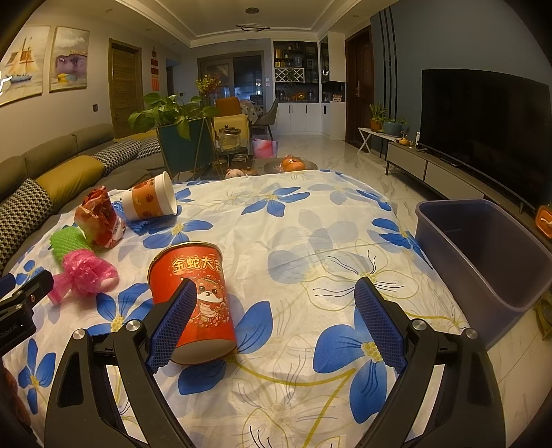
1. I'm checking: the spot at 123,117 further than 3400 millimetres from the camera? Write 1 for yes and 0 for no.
0
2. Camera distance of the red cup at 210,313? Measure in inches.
Approximately 5.0 inches.
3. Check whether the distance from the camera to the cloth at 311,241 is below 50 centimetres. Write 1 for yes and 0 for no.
1
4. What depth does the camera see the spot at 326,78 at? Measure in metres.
Approximately 3.677 metres.
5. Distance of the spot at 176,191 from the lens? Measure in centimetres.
Approximately 42.6 centimetres.
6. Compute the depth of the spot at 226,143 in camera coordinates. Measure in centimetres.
Approximately 92.7 centimetres.
